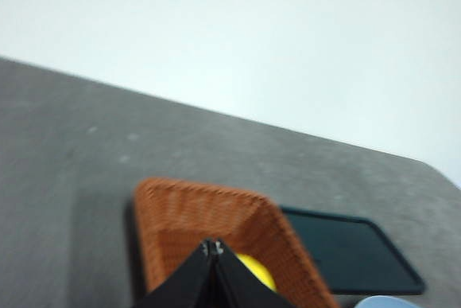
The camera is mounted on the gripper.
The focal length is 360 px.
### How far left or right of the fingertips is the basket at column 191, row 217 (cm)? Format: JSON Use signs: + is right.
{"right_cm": -3}

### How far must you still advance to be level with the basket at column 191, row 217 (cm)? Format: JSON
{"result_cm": 30}

